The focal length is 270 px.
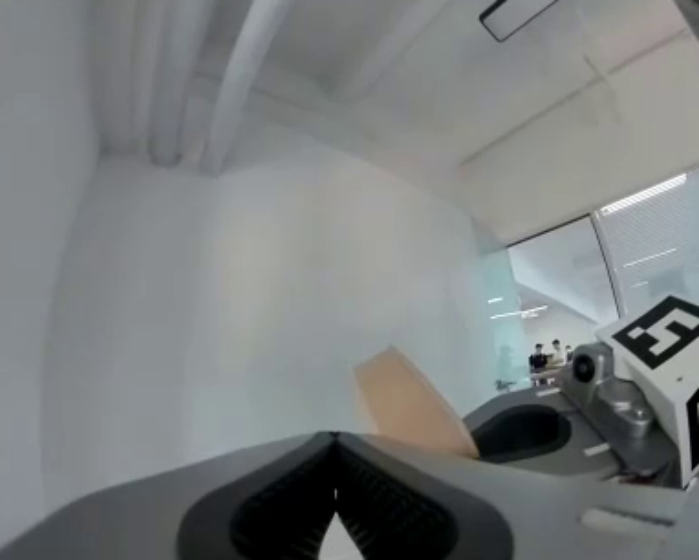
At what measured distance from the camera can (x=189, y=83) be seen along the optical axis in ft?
2.450

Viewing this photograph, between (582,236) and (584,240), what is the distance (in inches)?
3.00

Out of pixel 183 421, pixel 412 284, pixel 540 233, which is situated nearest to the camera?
pixel 183 421

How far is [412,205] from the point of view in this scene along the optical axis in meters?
1.745

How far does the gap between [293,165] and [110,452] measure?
1428mm

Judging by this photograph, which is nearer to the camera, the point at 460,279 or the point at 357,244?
the point at 357,244

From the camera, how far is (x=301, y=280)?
3.905ft

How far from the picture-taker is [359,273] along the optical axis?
1.375 metres

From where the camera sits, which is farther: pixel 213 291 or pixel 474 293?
pixel 474 293

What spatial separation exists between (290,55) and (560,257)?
314.1 cm

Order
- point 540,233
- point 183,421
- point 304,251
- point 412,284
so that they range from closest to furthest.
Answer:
point 183,421
point 304,251
point 412,284
point 540,233

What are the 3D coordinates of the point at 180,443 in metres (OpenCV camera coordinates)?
(-0.593, 0.572, 0.777)

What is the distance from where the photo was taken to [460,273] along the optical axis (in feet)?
6.132

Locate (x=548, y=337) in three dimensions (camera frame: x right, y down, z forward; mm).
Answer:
(2694, 739, 3273)

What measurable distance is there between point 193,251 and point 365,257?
0.813 metres

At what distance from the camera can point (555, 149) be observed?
5.514 feet

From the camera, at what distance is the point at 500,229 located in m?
2.390

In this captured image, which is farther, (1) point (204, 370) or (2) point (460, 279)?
(2) point (460, 279)

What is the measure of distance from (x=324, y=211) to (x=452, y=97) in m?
1.167

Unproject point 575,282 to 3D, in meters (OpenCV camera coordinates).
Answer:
(2.818, -0.008, 2.949)

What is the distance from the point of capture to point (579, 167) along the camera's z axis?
1.734m

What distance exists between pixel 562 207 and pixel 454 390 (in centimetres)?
188.3

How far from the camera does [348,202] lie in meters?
1.447
